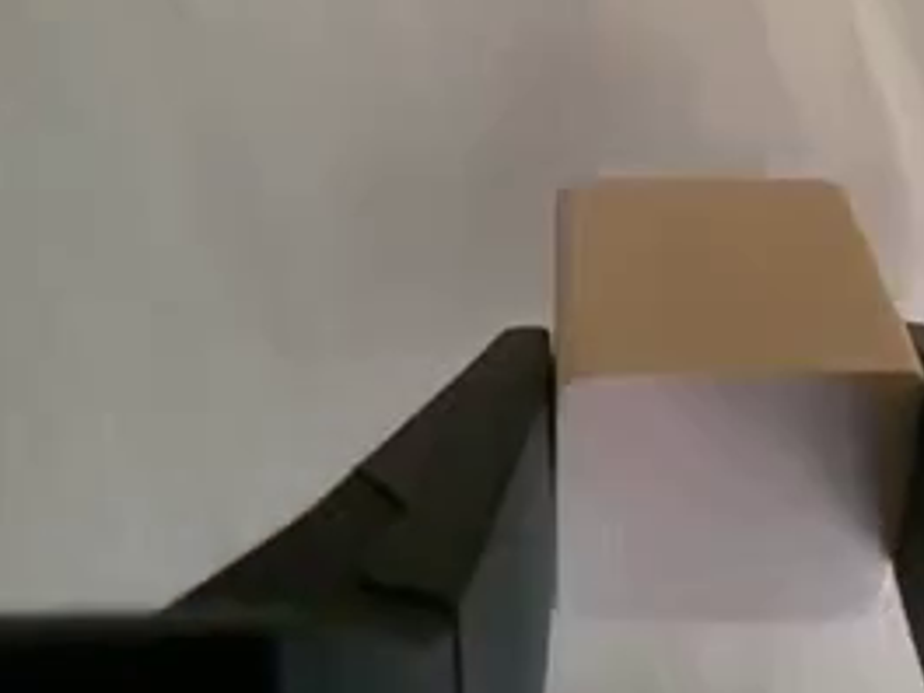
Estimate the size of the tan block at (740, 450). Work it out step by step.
True size ≈ 4.1 cm
Endpoints: (740, 180), (740, 617)
Apparent size = 617 - 180 = 437 px
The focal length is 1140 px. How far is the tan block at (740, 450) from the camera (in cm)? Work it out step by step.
Distance from the camera = focal length · true size / apparent size = 1140 · 4.1 / 437 = 10.7 cm
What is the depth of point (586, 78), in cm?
20.0
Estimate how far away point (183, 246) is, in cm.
20.3
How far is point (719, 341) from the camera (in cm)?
9.2
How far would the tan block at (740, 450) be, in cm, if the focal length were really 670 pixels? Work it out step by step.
Distance from the camera = focal length · true size / apparent size = 670 · 4.1 / 437 = 6.3 cm
